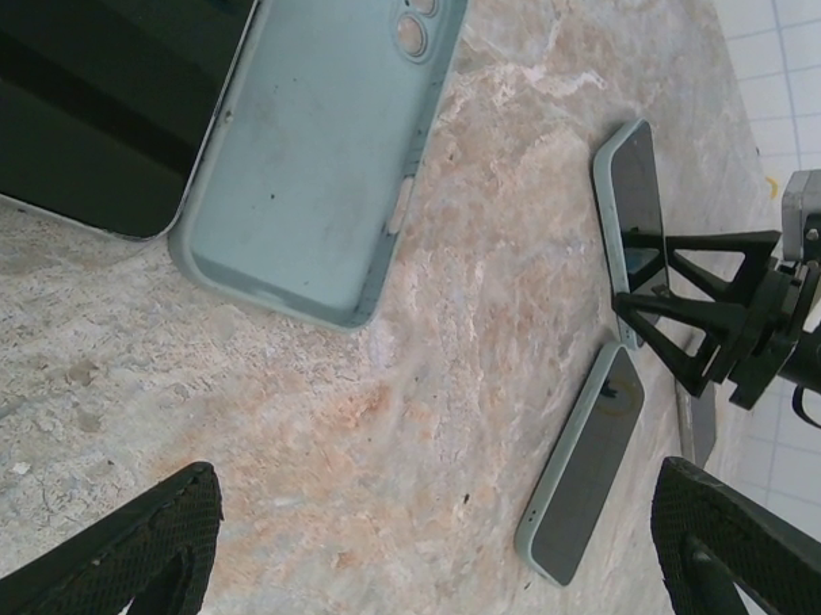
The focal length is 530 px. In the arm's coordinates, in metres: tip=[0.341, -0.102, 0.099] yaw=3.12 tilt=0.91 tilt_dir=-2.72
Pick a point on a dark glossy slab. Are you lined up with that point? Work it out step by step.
Dark glossy slab: pixel (92, 100)
Going straight down, the gripper lands at: (200, 393)
Gap right in the picture ≈ -0.025 m
Gap up in the picture ≈ 0.077 m
Picture right, in the arm's axes = (cos(yaw), sin(yaw)) = (cos(3.12), sin(3.12)) = (-1.000, 0.022)
Picture up, in the arm's axes = (-sin(yaw), cos(yaw)) = (-0.022, -1.000)
Move = gap right × picture right + gap up × picture up = -0.025 × (-1.000, 0.022) + 0.077 × (-0.022, -1.000) = (0.023, -0.078) m
Target = tip + move = (0.341, -0.102) + (0.023, -0.078) = (0.364, -0.180) m
Length of the move = √(0.023² + (-0.078)²) = 0.081 m
Lined up (within 0.02 m)? 0.081 ≥ 0.02, so no
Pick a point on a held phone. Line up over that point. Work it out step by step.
Held phone: pixel (634, 229)
Going straight down, the gripper lands at: (200, 393)
Gap right in the picture ≈ 0.285 m
Gap up in the picture ≈ 0.047 m
Picture right, in the arm's axes = (cos(yaw), sin(yaw)) = (cos(3.12), sin(3.12)) = (-1.000, 0.022)
Picture up, in the arm's axes = (-sin(yaw), cos(yaw)) = (-0.022, -1.000)
Move = gap right × picture right + gap up × picture up = 0.285 × (-1.000, 0.022) + 0.047 × (-0.022, -1.000) = (-0.286, -0.041) m
Target = tip + move = (0.341, -0.102) + (-0.286, -0.041) = (0.055, -0.143) m
Length of the move = √((-0.286)² + (-0.041)²) = 0.289 m
Lined up before moving (within 0.02 m)? 0.289 ≥ 0.02, so no
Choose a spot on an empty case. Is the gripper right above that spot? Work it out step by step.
Empty case: pixel (309, 141)
Going straight down, the gripper lands at: (200, 393)
Gap right in the picture ≈ 0.040 m
Gap up in the picture ≈ 0.077 m
Picture right, in the arm's axes = (cos(yaw), sin(yaw)) = (cos(3.12), sin(3.12)) = (-1.000, 0.022)
Picture up, in the arm's axes = (-sin(yaw), cos(yaw)) = (-0.022, -1.000)
Move = gap right × picture right + gap up × picture up = 0.040 × (-1.000, 0.022) + 0.077 × (-0.022, -1.000) = (-0.042, -0.076) m
Target = tip + move = (0.341, -0.102) + (-0.042, -0.076) = (0.299, -0.178) m
Length of the move = √((-0.042)² + (-0.076)²) = 0.087 m
Lined up (within 0.02 m)? 0.087 ≥ 0.02, so no
